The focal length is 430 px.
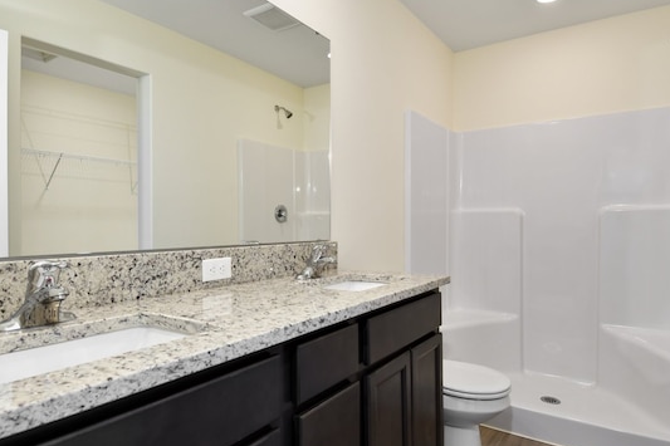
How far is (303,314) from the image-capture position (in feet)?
3.32

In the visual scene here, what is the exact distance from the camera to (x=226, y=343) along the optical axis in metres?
0.77

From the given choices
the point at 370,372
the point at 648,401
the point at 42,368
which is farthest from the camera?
the point at 648,401

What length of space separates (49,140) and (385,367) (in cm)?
112

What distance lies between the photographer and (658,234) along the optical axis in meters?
2.64

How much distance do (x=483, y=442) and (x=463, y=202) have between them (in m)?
1.70

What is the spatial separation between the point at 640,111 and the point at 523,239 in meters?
1.05

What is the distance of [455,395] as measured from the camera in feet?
6.40

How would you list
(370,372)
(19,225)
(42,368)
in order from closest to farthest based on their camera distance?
(42,368) → (19,225) → (370,372)

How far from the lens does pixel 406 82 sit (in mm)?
2675

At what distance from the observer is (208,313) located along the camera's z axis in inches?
40.5

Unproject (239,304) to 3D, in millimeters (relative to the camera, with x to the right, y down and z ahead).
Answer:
(-254, 217, 1145)

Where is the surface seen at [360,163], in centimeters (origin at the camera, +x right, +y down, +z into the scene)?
(13, -30, 222)

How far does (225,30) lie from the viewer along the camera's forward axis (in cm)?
161

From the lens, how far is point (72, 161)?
113 centimetres

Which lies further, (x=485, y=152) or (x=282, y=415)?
(x=485, y=152)

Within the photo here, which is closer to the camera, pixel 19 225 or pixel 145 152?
pixel 19 225

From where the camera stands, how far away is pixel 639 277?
2.69 metres

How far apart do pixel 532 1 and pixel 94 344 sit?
288cm

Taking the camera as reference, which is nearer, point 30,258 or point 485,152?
point 30,258

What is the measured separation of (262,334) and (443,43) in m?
2.97

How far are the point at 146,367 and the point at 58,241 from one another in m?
0.64

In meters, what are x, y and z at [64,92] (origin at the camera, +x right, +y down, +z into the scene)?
(-0.70, -0.34, 1.12)
